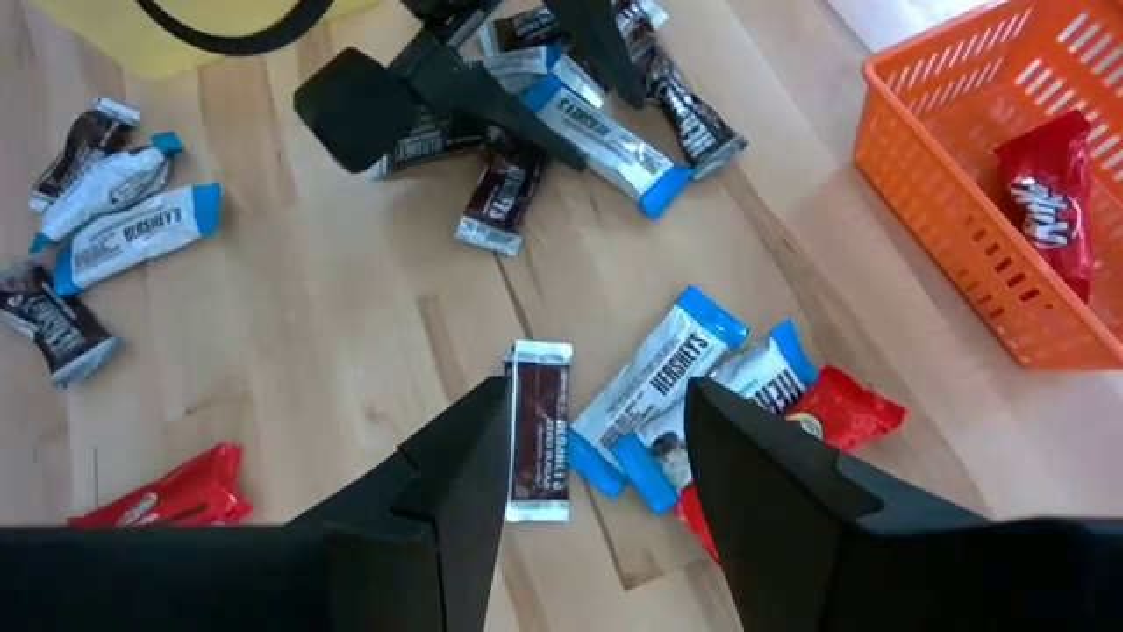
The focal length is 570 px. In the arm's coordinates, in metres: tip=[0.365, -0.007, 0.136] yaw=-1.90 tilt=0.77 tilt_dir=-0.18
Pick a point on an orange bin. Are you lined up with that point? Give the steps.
Orange bin: at (1020, 62)
Spot straight below the gripper: (631, 484)
Error right in the image ≈ 0.196 m
Error up in the image ≈ 0.192 m
Image right, in the arm's axes = (cos(yaw), sin(yaw)) = (cos(-1.90), sin(-1.90)) = (-0.323, -0.946)
Image up, in the arm's axes = (-sin(yaw), cos(yaw)) = (0.946, -0.323)
Move = error right × image right + error up × image up = 0.196 × (-0.323, -0.946) + 0.192 × (0.946, -0.323) = (0.118, -0.247) m
Goal = tip + move = (0.365, -0.007) + (0.118, -0.247) = (0.483, -0.254) m
Length of the move = √(0.118² + (-0.247)²) = 0.274 m
Lined up (within 0.02 m)? 0.274 ≥ 0.02, so no
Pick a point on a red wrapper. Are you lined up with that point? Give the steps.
Red wrapper: at (193, 499)
Spot straight below the gripper: (631, 484)
Error right in the image ≈ -0.181 m
Error up in the image ≈ -0.007 m
Image right, in the arm's axes = (cos(yaw), sin(yaw)) = (cos(-1.90), sin(-1.90)) = (-0.323, -0.946)
Image up, in the arm's axes = (-sin(yaw), cos(yaw)) = (0.946, -0.323)
Move = error right × image right + error up × image up = -0.181 × (-0.323, -0.946) + (-0.007) × (0.946, -0.323) = (0.052, 0.173) m
Goal = tip + move = (0.365, -0.007) + (0.052, 0.173) = (0.417, 0.166) m
Length of the move = √(0.052² + 0.173²) = 0.181 m
Lined up (within 0.02 m)? 0.181 ≥ 0.02, so no
